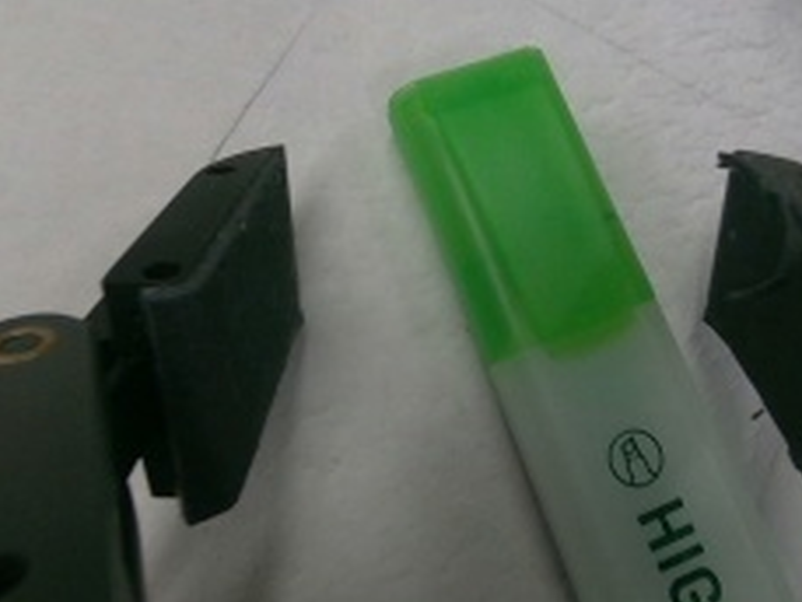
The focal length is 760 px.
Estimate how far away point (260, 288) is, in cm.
8.5
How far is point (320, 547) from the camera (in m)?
0.100
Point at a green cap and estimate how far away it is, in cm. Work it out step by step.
Pixel: (534, 243)
Endpoints: (468, 69), (577, 349)
Size in the image = sqrt((577 - 468)**2 + (349 - 69)**2) = 300 px
Physical size ~ 4.0 cm
Depth = focal length * physical size / size in the image = 760 * 4.0 / 300 = 10.1 cm
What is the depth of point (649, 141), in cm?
11.9
